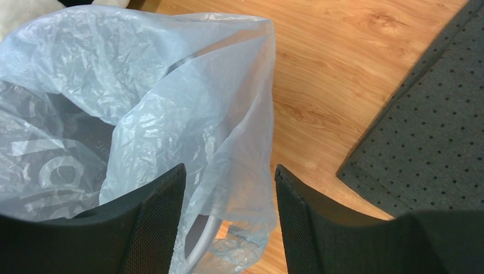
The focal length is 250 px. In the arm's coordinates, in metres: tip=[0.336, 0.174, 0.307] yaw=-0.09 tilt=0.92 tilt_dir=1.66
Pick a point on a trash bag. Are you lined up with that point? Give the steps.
Trash bag: pixel (136, 88)
Spot straight below the gripper: (273, 152)
Offset right in the image ≈ -0.078 m
Offset up in the image ≈ 0.056 m
Image right, in the arm's axes = (cos(yaw), sin(yaw)) = (cos(-0.09), sin(-0.09)) = (0.996, -0.090)
Image up, in the arm's axes = (-sin(yaw), cos(yaw)) = (0.090, 0.996)
Move = offset right × image right + offset up × image up = -0.078 × (0.996, -0.090) + 0.056 × (0.090, 0.996) = (-0.073, 0.063) m
New position = tip + move = (0.336, 0.174) + (-0.073, 0.063) = (0.263, 0.237) m
Length of the move = √((-0.073)² + 0.063²) = 0.096 m
Lined up (within 0.02 m)? 0.096 ≥ 0.02, so no
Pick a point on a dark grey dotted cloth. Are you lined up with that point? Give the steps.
Dark grey dotted cloth: pixel (412, 168)
Spot straight below the gripper: (273, 152)
Offset right in the image ≈ 0.207 m
Offset up in the image ≈ -0.021 m
Image right, in the arm's axes = (cos(yaw), sin(yaw)) = (cos(-0.09), sin(-0.09)) = (0.996, -0.090)
Image up, in the arm's axes = (-sin(yaw), cos(yaw)) = (0.090, 0.996)
Move = offset right × image right + offset up × image up = 0.207 × (0.996, -0.090) + (-0.021) × (0.090, 0.996) = (0.204, -0.040) m
New position = tip + move = (0.336, 0.174) + (0.204, -0.040) = (0.540, 0.134) m
Length of the move = √(0.204² + (-0.040)²) = 0.208 m
Lined up (within 0.02 m)? 0.208 ≥ 0.02, so no
